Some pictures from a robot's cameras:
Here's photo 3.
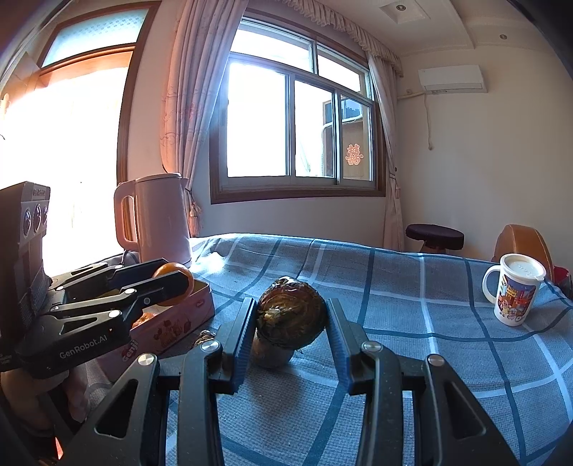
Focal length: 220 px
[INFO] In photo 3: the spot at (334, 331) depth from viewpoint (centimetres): 9.1
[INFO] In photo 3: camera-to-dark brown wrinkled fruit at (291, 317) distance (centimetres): 10.1
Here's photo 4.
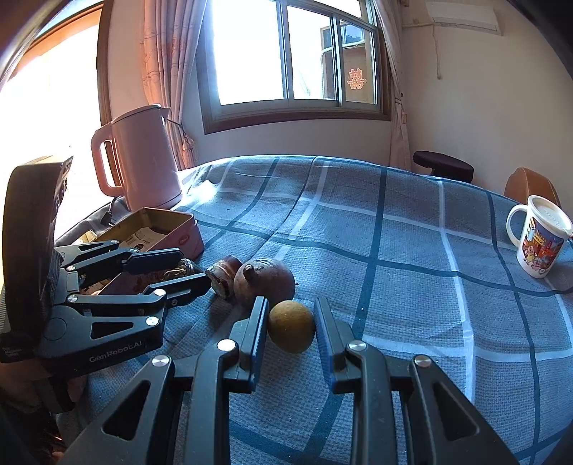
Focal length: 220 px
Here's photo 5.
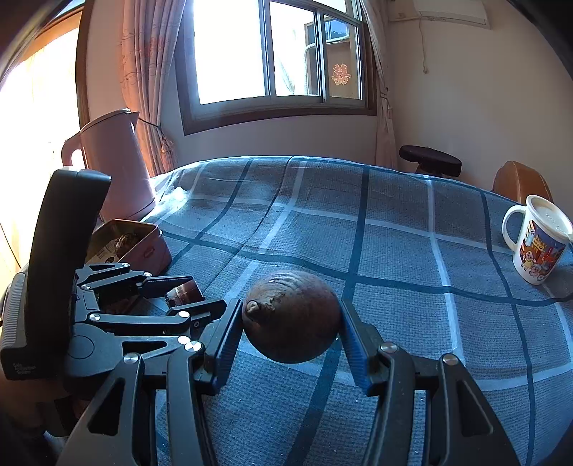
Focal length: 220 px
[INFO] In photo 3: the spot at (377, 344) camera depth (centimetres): 7.6
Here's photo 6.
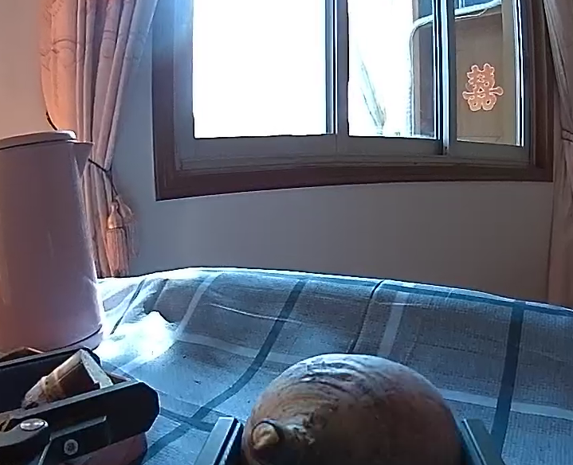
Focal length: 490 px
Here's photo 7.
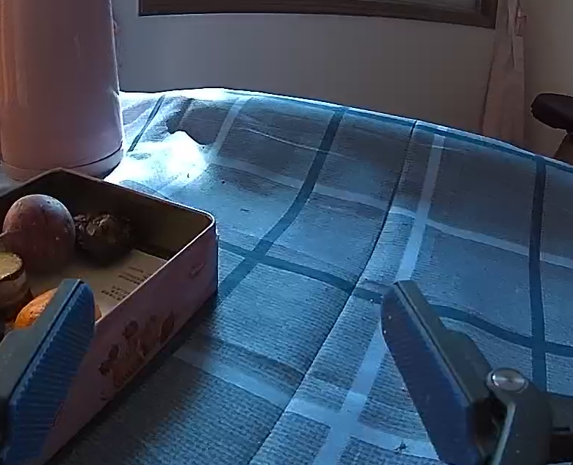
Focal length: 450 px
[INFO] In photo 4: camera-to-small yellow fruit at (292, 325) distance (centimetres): 10.5
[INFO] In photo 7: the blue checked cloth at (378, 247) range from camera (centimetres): 33.6
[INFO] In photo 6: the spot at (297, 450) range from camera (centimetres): 8.3
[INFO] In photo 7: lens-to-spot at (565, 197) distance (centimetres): 35.0
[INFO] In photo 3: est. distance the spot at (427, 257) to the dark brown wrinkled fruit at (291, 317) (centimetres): 37.6
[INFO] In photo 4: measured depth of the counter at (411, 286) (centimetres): 19.4
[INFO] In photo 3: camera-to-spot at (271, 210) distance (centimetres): 144.5
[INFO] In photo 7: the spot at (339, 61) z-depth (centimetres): 149.9
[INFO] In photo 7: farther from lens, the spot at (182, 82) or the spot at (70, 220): spot at (182, 82)
